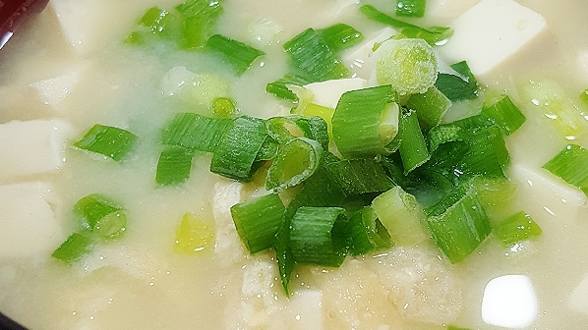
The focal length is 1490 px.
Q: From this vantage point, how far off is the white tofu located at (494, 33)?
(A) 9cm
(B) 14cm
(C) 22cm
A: C
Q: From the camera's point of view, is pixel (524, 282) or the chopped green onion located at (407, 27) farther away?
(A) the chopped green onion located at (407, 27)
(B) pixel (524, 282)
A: A
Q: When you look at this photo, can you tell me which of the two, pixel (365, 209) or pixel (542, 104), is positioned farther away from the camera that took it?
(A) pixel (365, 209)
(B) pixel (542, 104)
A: B
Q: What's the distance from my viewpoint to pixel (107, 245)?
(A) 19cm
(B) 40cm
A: A
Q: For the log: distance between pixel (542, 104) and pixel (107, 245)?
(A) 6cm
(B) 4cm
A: A
